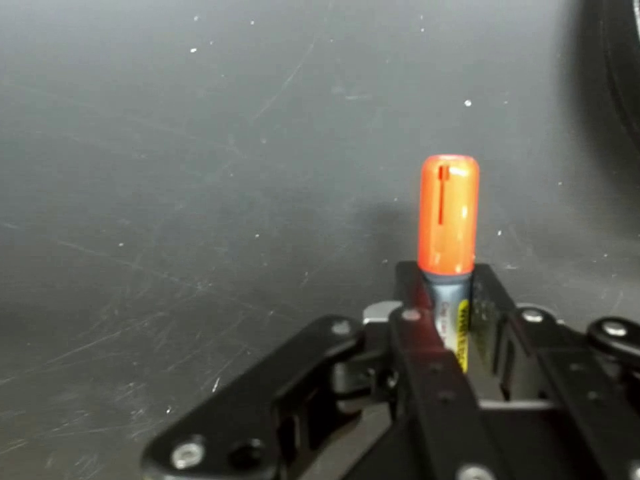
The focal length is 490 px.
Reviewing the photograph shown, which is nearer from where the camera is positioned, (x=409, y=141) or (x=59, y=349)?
(x=409, y=141)

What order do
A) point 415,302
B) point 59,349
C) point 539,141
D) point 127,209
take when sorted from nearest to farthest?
point 415,302 < point 539,141 < point 127,209 < point 59,349

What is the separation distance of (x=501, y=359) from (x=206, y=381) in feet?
0.548

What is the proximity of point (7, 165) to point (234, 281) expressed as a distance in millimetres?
116

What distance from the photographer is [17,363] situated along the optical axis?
26.2 centimetres

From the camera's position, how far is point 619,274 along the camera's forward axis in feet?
0.717

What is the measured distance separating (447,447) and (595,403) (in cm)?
3.2

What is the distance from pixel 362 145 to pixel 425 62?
1.74 inches

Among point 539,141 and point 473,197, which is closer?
point 473,197

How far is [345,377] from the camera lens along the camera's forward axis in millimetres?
117

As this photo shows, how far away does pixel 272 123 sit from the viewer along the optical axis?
0.723 feet

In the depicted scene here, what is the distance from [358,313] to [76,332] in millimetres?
141

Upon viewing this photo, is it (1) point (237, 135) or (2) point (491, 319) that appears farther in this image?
(1) point (237, 135)

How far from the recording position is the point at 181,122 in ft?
0.737

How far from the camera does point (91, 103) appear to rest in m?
0.227

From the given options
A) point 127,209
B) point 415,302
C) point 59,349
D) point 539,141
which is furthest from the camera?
point 59,349

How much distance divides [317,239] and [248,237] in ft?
0.106

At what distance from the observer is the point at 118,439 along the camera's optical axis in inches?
10.52

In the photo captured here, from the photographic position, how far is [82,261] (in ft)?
0.804

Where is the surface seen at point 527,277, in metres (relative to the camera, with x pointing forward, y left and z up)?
(0.224, -0.098, -0.017)

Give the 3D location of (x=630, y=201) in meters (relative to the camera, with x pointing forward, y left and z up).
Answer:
(0.211, -0.140, 0.017)

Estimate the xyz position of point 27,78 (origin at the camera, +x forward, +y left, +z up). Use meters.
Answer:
(0.227, 0.128, 0.071)

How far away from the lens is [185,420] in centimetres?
9.2
